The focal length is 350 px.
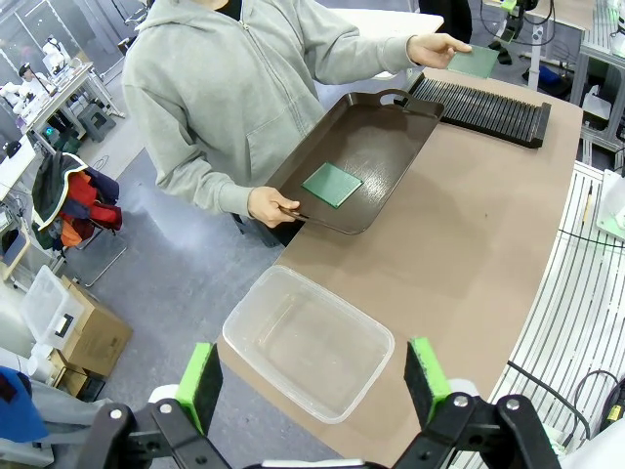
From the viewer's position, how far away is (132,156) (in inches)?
123.72

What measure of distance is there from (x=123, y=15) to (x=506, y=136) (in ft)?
21.440

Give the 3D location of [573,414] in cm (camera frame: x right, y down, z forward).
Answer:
(60.8, 41.0, 58.4)

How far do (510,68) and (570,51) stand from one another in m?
0.814

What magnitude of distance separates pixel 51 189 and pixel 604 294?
2768mm

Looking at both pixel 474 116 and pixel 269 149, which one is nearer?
pixel 269 149

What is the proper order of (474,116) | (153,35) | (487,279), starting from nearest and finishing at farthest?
(153,35) < (487,279) < (474,116)

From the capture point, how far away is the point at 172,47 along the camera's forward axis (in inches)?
23.99

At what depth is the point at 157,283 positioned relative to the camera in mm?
2169

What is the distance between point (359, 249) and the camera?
33.25 inches

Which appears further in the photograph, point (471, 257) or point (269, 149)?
point (269, 149)

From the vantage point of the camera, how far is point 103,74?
16.637 ft

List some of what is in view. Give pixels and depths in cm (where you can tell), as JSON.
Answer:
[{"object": "clear round-rimmed tub", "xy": [308, 342]}, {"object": "glossy brown tray", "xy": [392, 138], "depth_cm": 76.0}]

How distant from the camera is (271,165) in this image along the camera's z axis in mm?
865

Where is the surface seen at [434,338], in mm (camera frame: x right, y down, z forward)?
(250, 206, 681)

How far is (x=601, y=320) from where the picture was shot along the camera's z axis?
2.198 feet

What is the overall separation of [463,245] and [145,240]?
2.302 meters

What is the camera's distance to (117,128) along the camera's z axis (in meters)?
3.654
